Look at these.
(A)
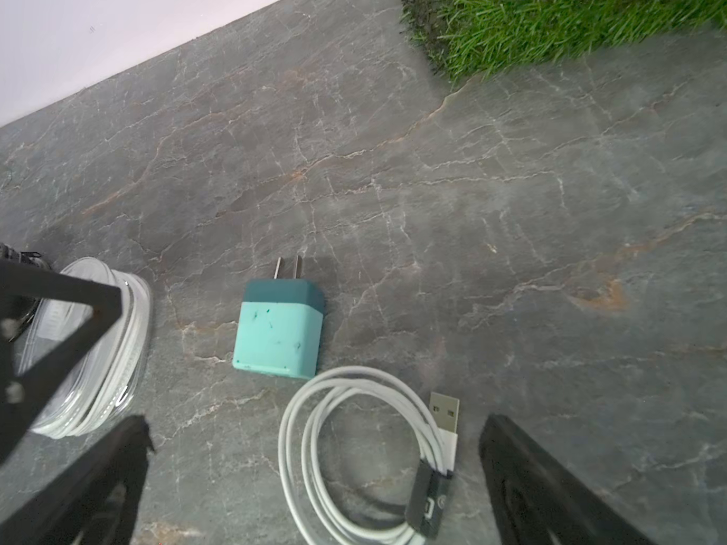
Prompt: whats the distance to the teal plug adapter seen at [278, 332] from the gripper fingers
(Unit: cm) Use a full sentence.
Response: From the fingertips, the distance to the teal plug adapter seen at [278, 332] comes to 8.6 cm.

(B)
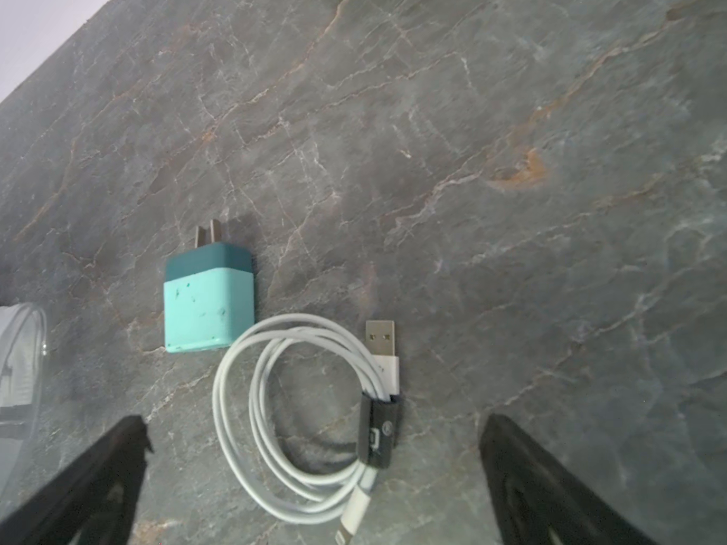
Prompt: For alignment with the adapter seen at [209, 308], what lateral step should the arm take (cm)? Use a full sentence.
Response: The left/right displacement of the adapter seen at [209, 308] relative to the tool tip is 4.9 cm to the left.

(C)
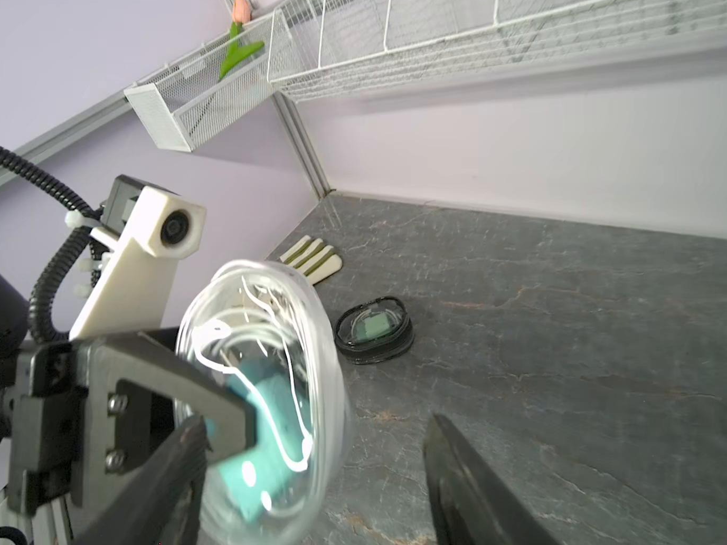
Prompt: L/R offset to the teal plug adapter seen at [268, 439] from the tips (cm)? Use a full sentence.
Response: Laterally, the teal plug adapter seen at [268, 439] lies away from the gripper tips by 1.7 cm to the left.

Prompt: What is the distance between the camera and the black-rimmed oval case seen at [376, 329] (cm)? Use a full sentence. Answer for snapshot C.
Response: The distance between the lens and the black-rimmed oval case seen at [376, 329] is 46.8 cm.

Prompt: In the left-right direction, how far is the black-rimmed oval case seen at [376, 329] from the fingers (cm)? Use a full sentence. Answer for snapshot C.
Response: The lateral shift required before the jaws line up with the black-rimmed oval case seen at [376, 329] is 8.2 cm to the right.

